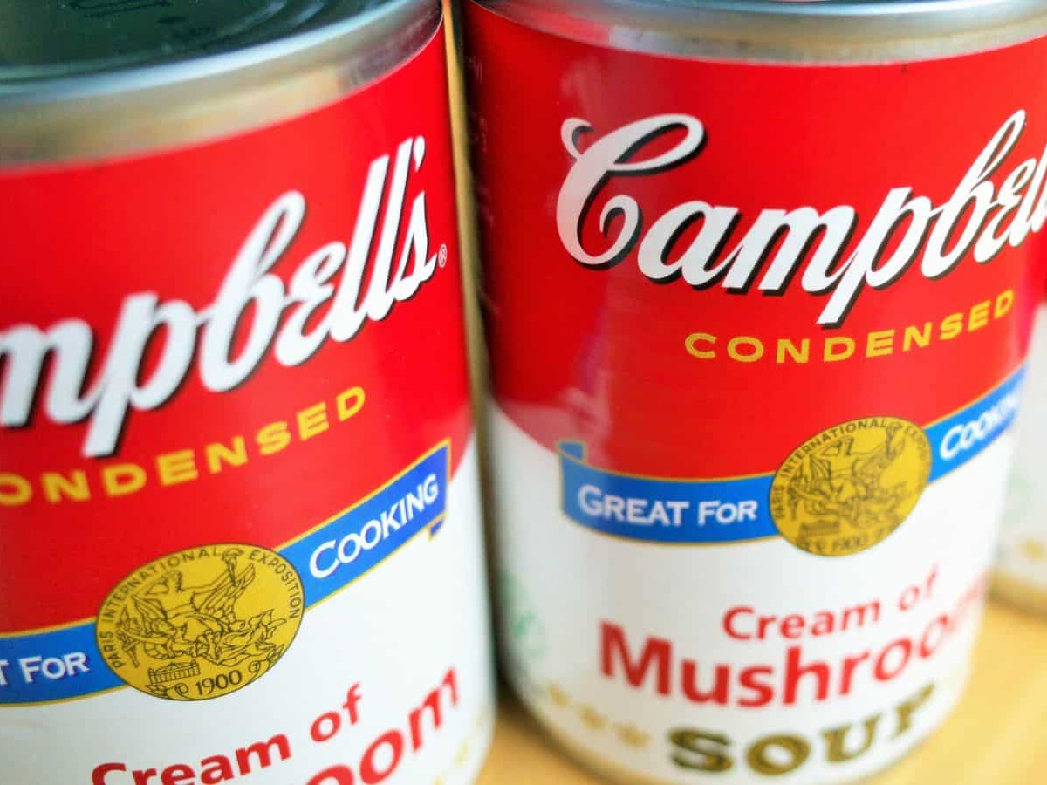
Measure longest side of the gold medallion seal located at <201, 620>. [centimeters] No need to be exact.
approx. 2cm
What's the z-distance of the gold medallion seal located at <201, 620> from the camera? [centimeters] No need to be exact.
approx. 18cm
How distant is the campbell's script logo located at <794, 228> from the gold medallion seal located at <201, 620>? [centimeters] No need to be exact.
approx. 7cm
